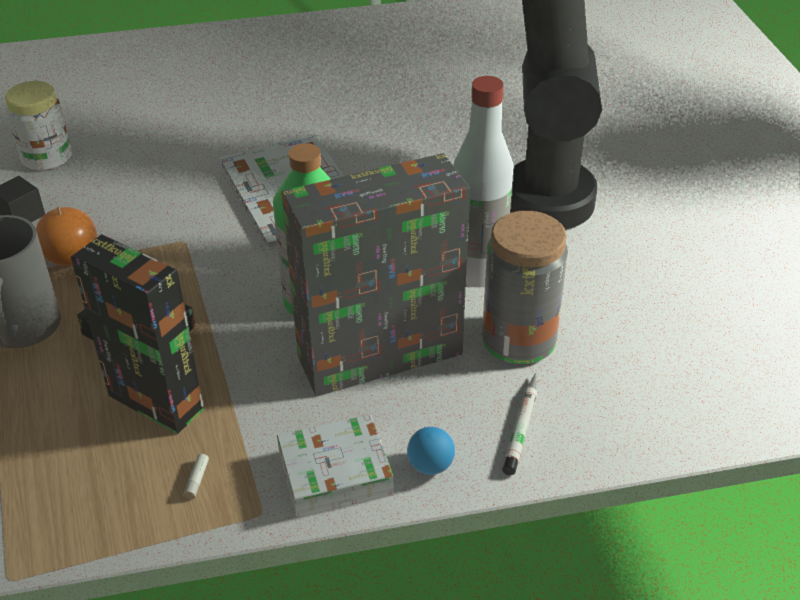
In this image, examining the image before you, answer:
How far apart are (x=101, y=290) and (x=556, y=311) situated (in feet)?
1.381

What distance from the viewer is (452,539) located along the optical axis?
5.805 ft

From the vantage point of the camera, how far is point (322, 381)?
103.7cm

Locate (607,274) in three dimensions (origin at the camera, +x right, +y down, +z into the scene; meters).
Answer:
(0.224, -0.028, 1.178)

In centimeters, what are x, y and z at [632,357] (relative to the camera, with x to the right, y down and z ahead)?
(23.2, 5.7, 108.4)

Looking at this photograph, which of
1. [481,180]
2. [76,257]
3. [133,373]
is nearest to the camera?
[76,257]

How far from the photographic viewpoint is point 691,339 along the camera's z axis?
3.618ft

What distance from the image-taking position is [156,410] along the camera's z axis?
3.308 ft

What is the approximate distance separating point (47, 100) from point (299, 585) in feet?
2.779

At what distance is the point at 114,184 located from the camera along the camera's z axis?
1306 millimetres

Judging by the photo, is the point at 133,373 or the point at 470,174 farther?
the point at 470,174

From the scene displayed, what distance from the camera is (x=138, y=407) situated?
40.41 inches

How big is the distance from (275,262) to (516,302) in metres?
0.307

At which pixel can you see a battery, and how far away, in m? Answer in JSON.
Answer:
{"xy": [196, 476], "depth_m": 0.964}

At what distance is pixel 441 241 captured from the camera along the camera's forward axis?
0.978m

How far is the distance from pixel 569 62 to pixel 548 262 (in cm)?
24.4

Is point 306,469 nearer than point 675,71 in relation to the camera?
Yes

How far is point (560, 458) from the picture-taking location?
0.990m

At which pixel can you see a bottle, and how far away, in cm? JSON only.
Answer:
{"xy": [484, 172], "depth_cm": 106.7}
